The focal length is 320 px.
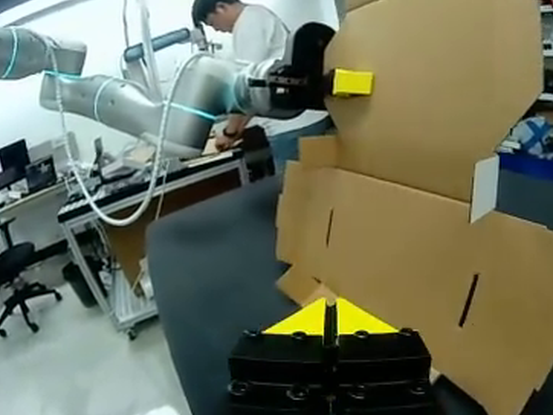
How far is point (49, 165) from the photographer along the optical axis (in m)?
2.442

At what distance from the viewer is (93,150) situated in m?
2.714

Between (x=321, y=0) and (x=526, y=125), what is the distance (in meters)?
2.840

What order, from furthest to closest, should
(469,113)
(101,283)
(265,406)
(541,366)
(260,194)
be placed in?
(101,283) → (260,194) → (469,113) → (541,366) → (265,406)

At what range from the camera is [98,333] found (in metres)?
1.575

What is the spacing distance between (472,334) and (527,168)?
2.367 m

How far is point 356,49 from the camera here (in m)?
0.294

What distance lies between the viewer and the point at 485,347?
0.172 metres

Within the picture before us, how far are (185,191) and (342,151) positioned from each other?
137.4 cm

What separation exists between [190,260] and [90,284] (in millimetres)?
1147

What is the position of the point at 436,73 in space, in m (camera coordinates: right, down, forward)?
(0.119, -0.101, 0.207)

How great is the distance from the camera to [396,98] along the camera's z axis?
0.252 m

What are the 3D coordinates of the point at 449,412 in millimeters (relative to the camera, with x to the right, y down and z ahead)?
(126, 167, 188)

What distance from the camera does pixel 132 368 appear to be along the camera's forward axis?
128.6 centimetres

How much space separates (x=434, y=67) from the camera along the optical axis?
206 millimetres

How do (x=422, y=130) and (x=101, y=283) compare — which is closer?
(x=422, y=130)

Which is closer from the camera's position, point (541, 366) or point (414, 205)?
point (541, 366)

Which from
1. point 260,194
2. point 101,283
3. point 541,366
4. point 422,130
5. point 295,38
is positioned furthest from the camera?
point 101,283

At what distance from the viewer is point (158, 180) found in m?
1.397

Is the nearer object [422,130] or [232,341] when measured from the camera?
[422,130]

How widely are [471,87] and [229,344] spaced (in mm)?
338

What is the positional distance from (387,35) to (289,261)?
0.994 feet

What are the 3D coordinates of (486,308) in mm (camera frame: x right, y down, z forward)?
(136, 72, 174)
